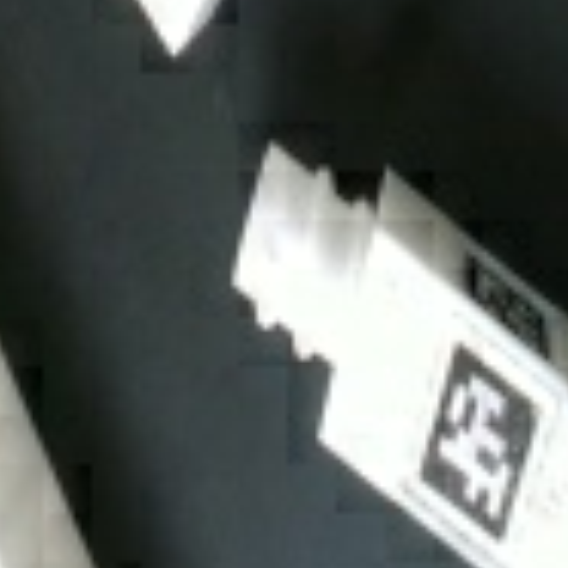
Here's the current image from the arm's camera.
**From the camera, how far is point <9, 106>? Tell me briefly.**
Somewhere near 24.0 cm.

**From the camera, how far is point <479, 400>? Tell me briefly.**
Somewhere near 20.3 cm.

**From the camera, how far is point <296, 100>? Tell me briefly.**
Somewhere near 22.8 cm.

